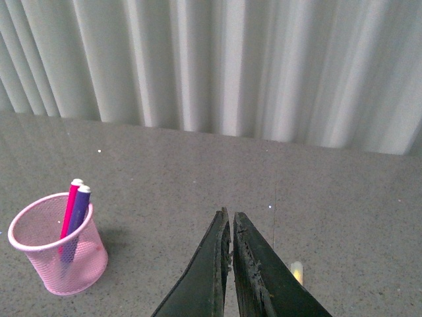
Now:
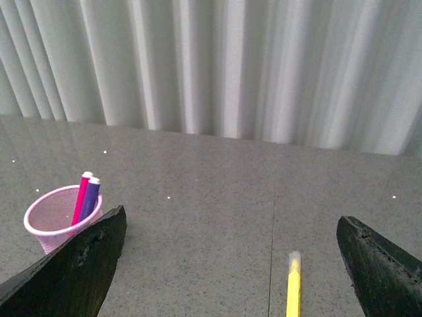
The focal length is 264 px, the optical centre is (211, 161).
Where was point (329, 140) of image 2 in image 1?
[332, 139]
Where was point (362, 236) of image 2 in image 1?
on the gripper
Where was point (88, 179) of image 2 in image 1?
[78, 187]
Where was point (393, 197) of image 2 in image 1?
[399, 200]
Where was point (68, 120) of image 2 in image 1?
[62, 116]
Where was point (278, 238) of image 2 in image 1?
[279, 245]
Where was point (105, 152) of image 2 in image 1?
[99, 151]
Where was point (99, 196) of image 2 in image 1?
[90, 205]
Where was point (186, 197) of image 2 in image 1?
[183, 200]
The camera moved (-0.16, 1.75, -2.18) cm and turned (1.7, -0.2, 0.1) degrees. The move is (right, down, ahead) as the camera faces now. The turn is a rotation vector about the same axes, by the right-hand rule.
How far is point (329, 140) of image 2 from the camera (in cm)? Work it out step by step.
Match in image 1: (332, 139)
Lens distortion: small
Without the rotation = (332, 139) rotated by (-1.7, 0.2, -0.1) degrees = (333, 147)
Parallax in y = 147 - 140 = 7 px, too small to triangulate
Estimated depth ≈ 64.3 cm
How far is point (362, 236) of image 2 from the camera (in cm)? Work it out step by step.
Match in image 1: it moves with the camera, so can't triangulate
Estimated depth ≈ 8.4 cm
